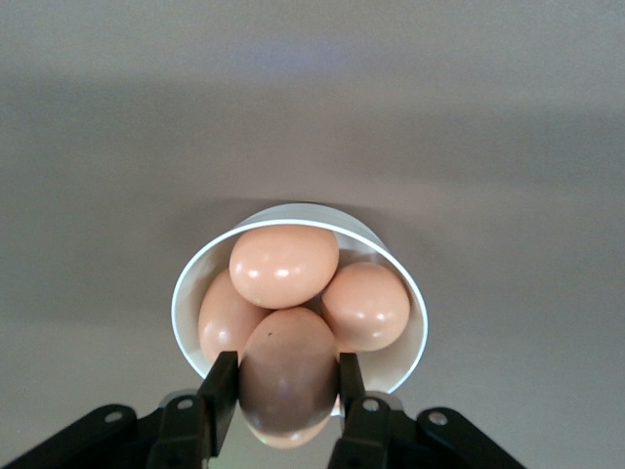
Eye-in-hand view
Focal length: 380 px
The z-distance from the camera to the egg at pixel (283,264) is 6 in.
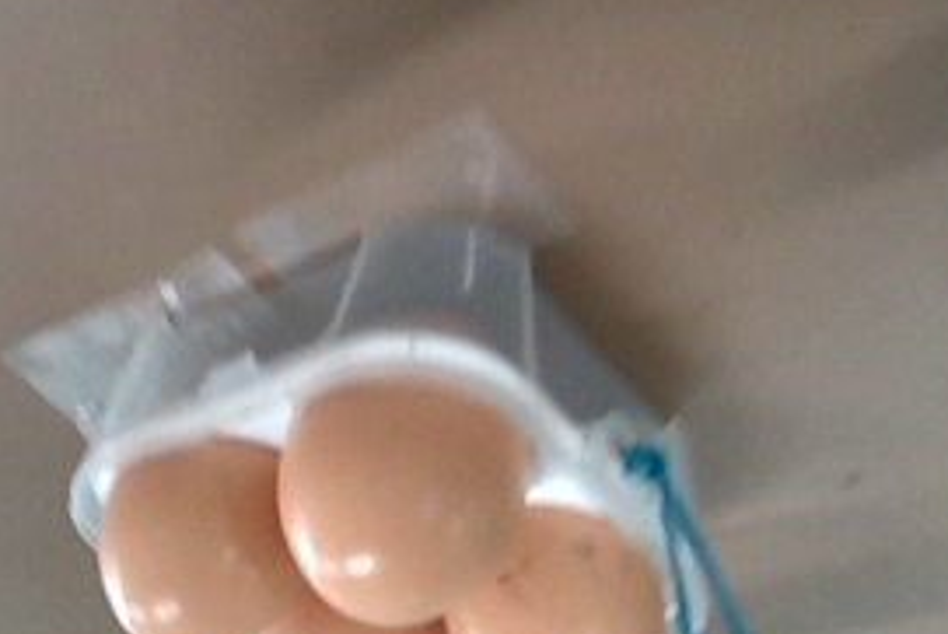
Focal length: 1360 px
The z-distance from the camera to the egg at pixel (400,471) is 9 in.
